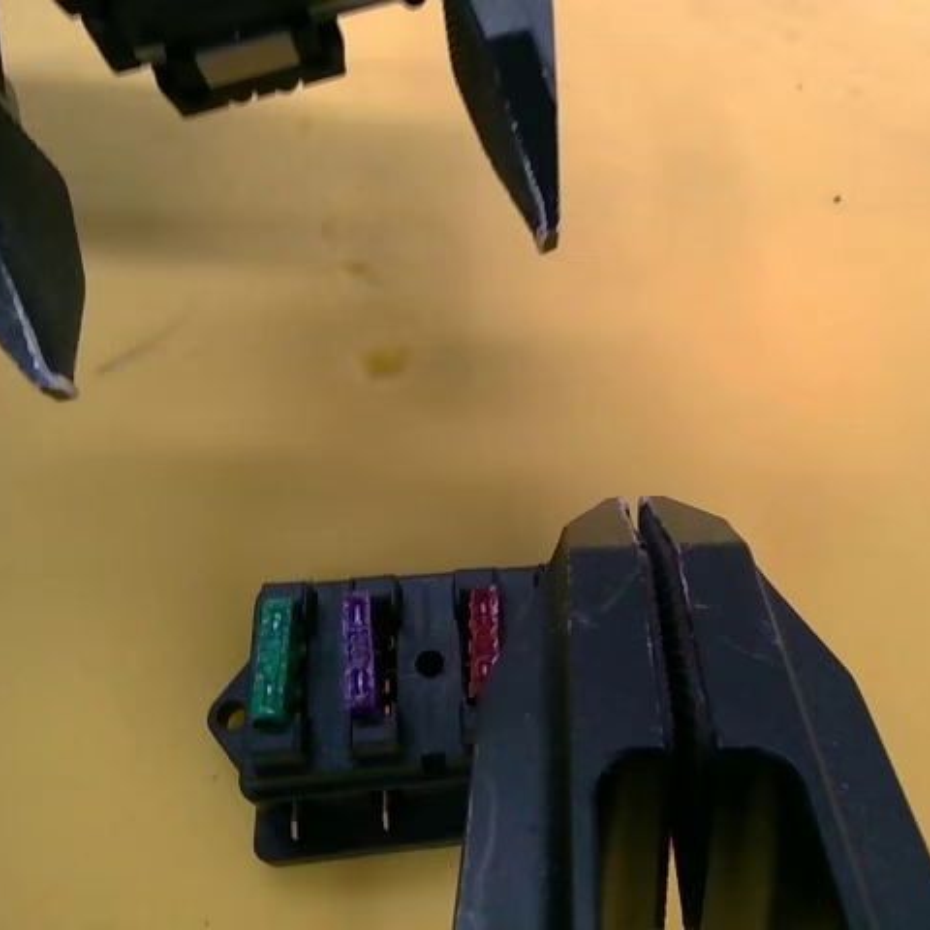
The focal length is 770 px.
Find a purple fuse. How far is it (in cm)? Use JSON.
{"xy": [361, 692], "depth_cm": 11.9}
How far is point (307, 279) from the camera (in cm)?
20.2
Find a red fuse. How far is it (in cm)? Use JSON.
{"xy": [485, 599], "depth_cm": 13.1}
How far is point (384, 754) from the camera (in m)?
0.121
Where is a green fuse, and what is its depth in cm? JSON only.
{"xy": [274, 657], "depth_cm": 12.2}
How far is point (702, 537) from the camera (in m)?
0.080
